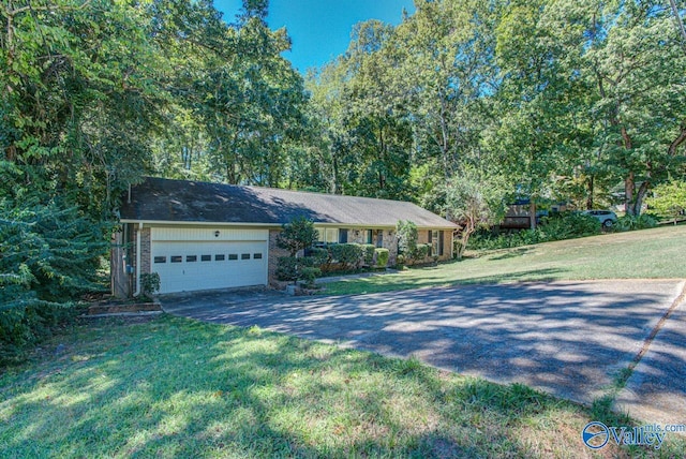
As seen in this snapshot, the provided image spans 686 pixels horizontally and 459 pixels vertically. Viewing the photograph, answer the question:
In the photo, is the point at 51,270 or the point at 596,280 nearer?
the point at 51,270

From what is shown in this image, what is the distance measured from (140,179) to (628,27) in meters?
25.8

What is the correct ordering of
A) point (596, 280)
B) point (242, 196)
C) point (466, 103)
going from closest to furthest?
1. point (596, 280)
2. point (242, 196)
3. point (466, 103)

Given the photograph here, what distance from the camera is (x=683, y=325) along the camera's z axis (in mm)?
4199

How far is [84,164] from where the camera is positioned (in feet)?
31.0

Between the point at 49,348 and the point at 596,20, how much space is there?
29.0 m

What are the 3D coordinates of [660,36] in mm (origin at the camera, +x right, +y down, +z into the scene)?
(16430, -9947, 17516)

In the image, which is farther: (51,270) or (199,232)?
(199,232)

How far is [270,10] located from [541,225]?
22.5 m

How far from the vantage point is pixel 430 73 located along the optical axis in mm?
24172

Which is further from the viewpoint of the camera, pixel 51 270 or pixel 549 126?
pixel 549 126

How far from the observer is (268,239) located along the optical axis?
1345cm

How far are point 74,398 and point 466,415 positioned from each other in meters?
3.81

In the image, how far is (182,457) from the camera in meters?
2.33

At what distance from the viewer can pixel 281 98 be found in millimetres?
10492

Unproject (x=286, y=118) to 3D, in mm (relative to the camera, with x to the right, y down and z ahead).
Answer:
(-1791, -3530, 10781)

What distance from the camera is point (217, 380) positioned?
3.47 metres

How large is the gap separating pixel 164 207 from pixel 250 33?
6.31 m

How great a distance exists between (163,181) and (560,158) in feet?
71.3

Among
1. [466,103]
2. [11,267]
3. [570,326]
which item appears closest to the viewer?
[570,326]

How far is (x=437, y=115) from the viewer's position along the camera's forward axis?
1015 inches

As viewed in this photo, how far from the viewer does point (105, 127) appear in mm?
10125

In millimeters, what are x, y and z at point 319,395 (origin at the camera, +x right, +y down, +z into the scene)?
(-200, 1440, 2945)
